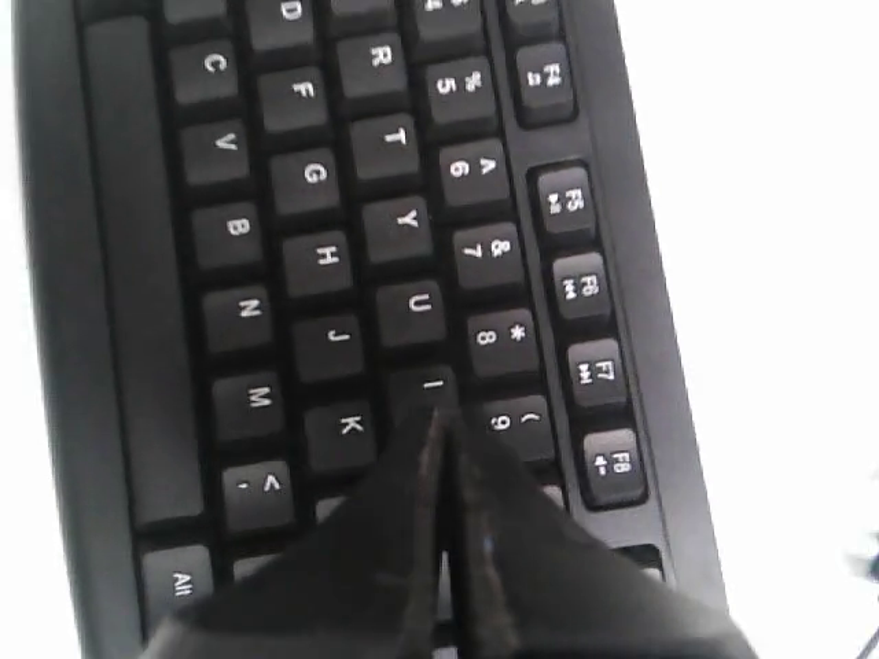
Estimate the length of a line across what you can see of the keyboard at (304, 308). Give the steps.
Real span ≈ 14.1 cm
Endpoints: (40, 331), (663, 279)
Apparent span = sqrt((663 - 40)^2 + (331 - 279)^2) = 625 px
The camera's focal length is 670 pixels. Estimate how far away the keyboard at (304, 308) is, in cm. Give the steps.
Depth = focal length * real span / apparent span = 670 * 14.1 / 625 = 15.1 cm
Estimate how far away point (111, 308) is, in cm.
15.3
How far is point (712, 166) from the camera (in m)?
0.17
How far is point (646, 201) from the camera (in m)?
0.15
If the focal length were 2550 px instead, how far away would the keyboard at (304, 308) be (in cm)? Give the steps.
Depth = focal length * real span / apparent span = 2550 * 14.1 / 625 = 57.5 cm
